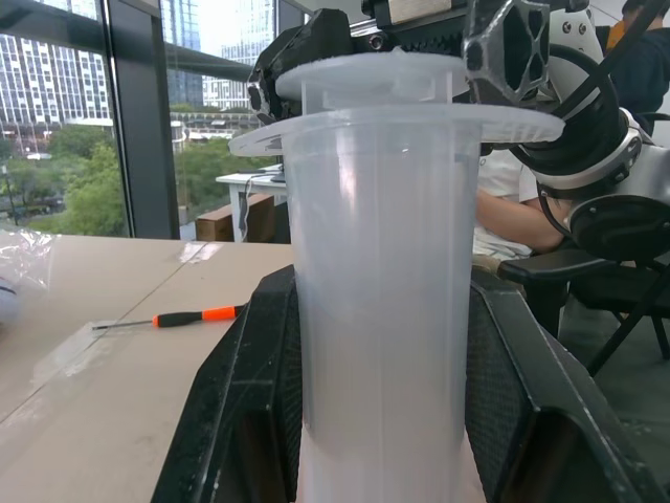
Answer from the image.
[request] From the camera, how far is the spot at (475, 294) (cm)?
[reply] 8.0
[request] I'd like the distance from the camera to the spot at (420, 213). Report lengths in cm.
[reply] 7.0
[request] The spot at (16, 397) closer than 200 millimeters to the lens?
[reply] no
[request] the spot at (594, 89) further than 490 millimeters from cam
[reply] no
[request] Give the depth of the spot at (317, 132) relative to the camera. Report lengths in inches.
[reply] 2.8
